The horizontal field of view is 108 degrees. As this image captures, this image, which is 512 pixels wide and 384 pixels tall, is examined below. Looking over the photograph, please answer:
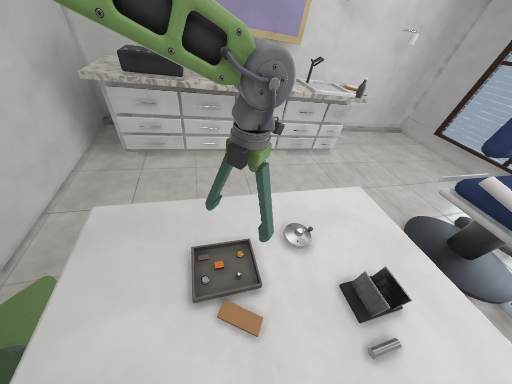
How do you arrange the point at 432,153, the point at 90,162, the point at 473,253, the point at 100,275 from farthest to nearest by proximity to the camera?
the point at 432,153 > the point at 90,162 > the point at 473,253 > the point at 100,275

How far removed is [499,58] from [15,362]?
5.819m

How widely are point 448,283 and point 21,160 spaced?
2.737 metres

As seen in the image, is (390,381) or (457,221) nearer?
(390,381)

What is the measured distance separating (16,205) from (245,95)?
2090mm

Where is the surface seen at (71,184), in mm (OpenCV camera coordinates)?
(-1838, -75, 1852)

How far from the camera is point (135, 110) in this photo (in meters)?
2.017

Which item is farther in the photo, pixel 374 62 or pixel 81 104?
pixel 374 62

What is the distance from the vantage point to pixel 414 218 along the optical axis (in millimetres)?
2177

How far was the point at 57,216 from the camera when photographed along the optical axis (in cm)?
157.8

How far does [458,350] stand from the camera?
1.907 ft

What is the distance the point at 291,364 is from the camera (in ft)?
1.636

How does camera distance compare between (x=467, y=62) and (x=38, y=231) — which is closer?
(x=38, y=231)

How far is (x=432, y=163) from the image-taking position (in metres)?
3.490

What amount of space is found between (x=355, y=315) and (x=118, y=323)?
0.708m

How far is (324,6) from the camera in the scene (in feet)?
8.453

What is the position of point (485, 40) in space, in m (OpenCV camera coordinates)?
(3.844, -2.538, 3.114)

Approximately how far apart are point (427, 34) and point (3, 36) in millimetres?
5362

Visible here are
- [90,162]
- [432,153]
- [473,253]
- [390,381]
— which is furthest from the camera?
[432,153]

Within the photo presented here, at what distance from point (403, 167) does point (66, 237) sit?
4448 millimetres

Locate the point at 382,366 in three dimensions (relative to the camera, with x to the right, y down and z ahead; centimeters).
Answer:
(35.7, 49.2, 52.4)

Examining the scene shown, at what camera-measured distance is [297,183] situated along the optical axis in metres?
2.416

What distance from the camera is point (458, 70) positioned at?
345.5cm
